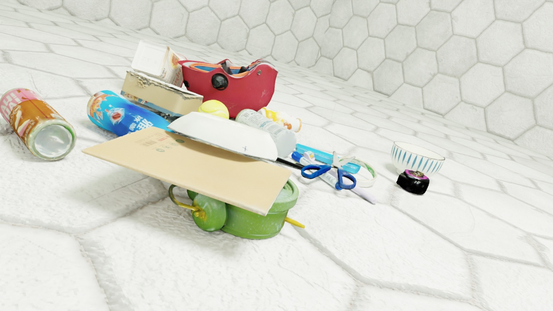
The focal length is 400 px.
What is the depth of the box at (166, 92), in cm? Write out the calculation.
Opposite edges: (123, 82), (197, 110)
Real size across the view: about 17.1 cm
Size in pixels = sqrt((197 - 123)^2 + (110 - 82)^2) = 79 px
Depth = focal length * real size / size in pixels = 400 * 17.1 / 79 = 86.6 cm
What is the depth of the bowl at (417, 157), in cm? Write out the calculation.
Opposite edges: (390, 152), (442, 164)
Real size across the view: about 12.2 cm
Size in pixels = sqrt((442 - 390)^2 + (164 - 152)^2) = 53 px
Depth = focal length * real size / size in pixels = 400 * 12.2 / 53 = 92.1 cm
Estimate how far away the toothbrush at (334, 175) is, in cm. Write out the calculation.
Opposite edges: (302, 164), (375, 199)
Real size across the view: about 15.1 cm
Size in pixels = sqrt((375 - 302)^2 + (199 - 164)^2) = 81 px
Depth = focal length * real size / size in pixels = 400 * 15.1 / 81 = 74.6 cm
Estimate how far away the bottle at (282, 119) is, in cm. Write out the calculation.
Opposite edges: (259, 109), (301, 128)
Real size across the view: about 10.8 cm
Size in pixels = sqrt((301 - 259)^2 + (128 - 109)^2) = 46 px
Depth = focal length * real size / size in pixels = 400 * 10.8 / 46 = 93.9 cm
